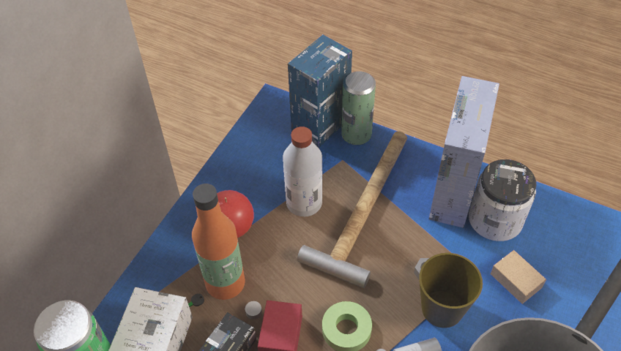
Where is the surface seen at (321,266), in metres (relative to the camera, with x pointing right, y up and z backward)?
(0.017, -0.137, -1.068)

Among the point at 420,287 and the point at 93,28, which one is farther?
the point at 93,28

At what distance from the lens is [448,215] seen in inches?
43.98

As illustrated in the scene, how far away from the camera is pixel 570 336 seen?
2.993 ft

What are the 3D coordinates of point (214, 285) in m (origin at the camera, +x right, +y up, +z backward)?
(-0.138, -0.159, -1.027)

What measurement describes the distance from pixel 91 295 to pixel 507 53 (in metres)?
1.495

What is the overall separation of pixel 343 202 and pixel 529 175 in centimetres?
29.5

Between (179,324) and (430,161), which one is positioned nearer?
(179,324)

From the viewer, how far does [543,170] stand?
2030mm

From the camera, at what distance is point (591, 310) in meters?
0.913

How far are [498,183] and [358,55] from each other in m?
1.345

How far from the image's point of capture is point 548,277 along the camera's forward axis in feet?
3.531

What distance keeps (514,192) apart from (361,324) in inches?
11.56

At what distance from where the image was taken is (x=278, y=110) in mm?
1289

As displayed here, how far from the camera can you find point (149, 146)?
164.1cm

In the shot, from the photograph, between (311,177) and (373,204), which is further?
(373,204)

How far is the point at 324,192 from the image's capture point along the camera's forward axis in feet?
3.856

